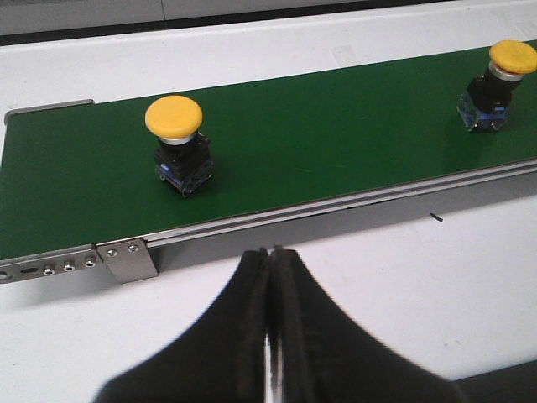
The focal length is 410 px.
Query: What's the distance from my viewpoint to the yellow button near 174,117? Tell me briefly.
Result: I'd estimate 27.9 cm.
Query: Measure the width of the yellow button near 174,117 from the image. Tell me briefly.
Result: About 3.7 cm across.
